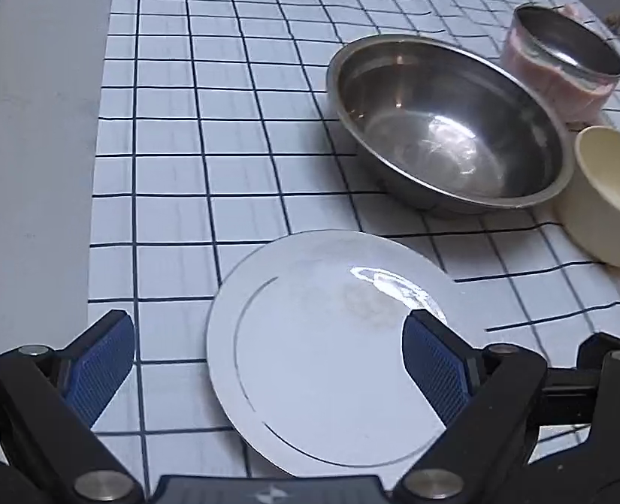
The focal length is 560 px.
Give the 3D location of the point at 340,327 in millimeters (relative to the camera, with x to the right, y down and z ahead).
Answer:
(17, 41, 303)

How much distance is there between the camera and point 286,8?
520mm

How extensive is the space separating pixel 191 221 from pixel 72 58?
0.197m

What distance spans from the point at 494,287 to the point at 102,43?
0.361 metres

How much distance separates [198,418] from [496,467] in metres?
0.210

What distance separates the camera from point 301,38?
0.486m

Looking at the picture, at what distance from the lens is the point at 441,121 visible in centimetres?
43.9

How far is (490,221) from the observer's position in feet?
1.262

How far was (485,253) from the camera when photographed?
36.5cm

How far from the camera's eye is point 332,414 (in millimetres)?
270

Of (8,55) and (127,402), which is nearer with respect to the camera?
(127,402)

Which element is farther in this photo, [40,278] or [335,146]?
[335,146]

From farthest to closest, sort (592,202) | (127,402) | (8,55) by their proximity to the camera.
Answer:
1. (8,55)
2. (592,202)
3. (127,402)

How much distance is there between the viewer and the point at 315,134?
1.329ft

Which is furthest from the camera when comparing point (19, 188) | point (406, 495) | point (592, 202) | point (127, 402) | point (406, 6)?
point (406, 6)

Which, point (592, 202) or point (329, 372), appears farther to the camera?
point (592, 202)

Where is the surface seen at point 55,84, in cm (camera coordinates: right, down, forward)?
(-19.3, -12.5, 38.4)

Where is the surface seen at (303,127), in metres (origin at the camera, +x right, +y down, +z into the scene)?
(-0.004, -0.091, 0.408)

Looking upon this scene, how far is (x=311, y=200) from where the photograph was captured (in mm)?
362

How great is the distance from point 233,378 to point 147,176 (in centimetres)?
15.1

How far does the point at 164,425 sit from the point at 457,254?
212 mm

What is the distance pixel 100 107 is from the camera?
14.85 inches

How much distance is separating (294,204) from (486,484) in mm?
299
